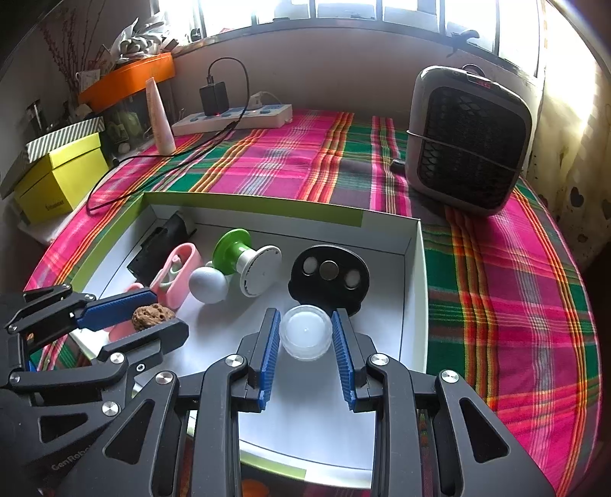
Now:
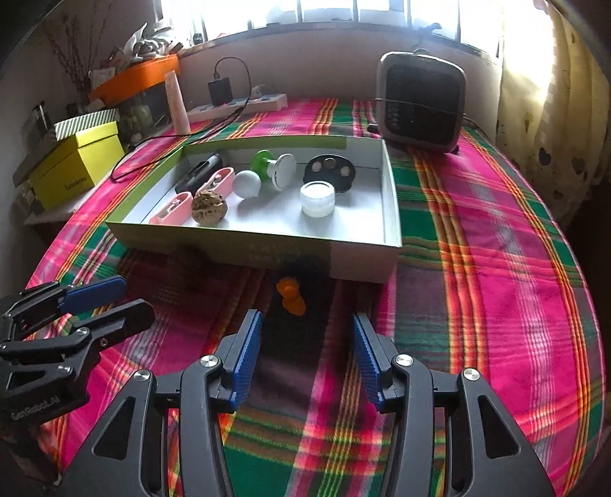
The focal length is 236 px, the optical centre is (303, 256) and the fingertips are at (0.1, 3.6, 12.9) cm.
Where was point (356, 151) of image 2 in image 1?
[376, 231]
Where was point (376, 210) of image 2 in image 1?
[392, 349]
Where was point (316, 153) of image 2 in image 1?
[312, 235]
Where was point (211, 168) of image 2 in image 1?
[169, 241]
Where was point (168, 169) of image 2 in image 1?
[128, 225]
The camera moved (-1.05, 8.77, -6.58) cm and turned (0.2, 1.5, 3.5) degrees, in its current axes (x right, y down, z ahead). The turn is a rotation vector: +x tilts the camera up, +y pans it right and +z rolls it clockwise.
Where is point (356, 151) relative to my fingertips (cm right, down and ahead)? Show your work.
Same point in image 1: (376, 231)
Lens distortion: too large to triangulate
Estimated depth ~ 21.7 cm
Right of the camera ~ 5.4 cm
Down from the camera ~ -10.6 cm
From the fingertips = (right, down, depth) - fingertips = (5.4, -10.6, 21.7) - (0.1, 3.6, 12.9) = (5.3, -14.2, 8.8) cm
Between the fingers? no
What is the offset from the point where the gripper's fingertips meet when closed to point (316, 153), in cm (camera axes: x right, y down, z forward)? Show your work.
Same point in image 1: (312, 235)
Lens distortion: too large to triangulate
Estimated depth ~ 22.9 cm
Right of the camera ~ 1.3 cm
Down from the camera ~ -10.8 cm
From the fingertips = (right, down, depth) - fingertips = (1.3, -10.8, 22.9) - (0.1, 3.6, 12.9) = (1.2, -14.4, 10.0) cm
Between the fingers? no
